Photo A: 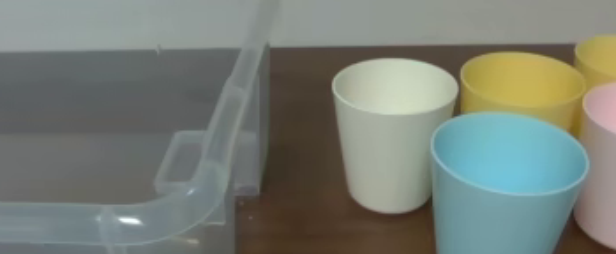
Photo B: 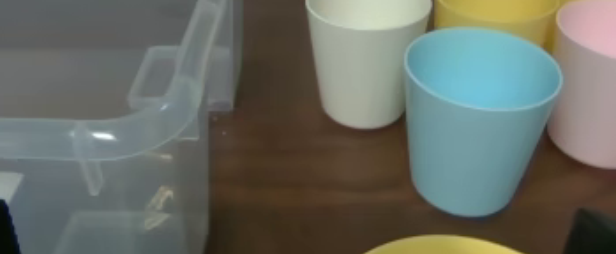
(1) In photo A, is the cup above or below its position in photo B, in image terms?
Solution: Below
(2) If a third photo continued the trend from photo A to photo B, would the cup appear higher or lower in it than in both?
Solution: Higher
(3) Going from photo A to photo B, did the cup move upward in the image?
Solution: Yes
